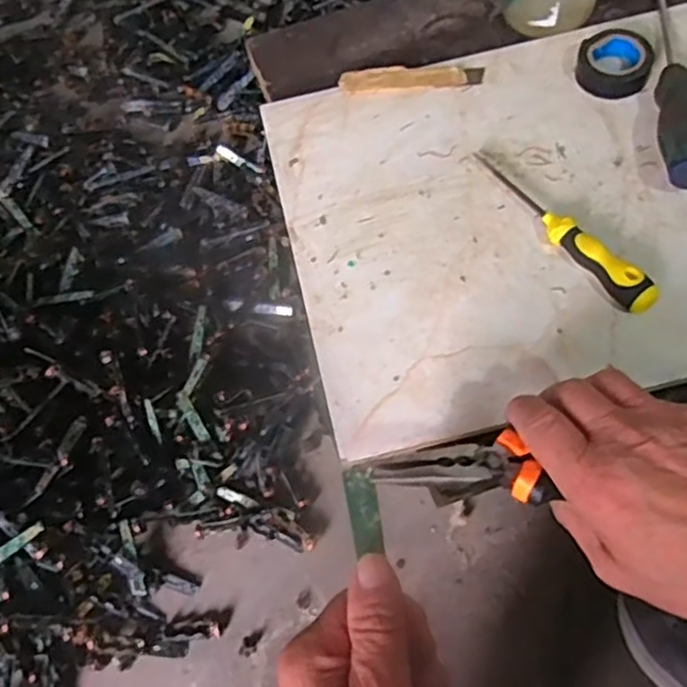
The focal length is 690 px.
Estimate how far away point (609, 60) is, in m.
0.50
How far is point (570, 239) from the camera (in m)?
0.44
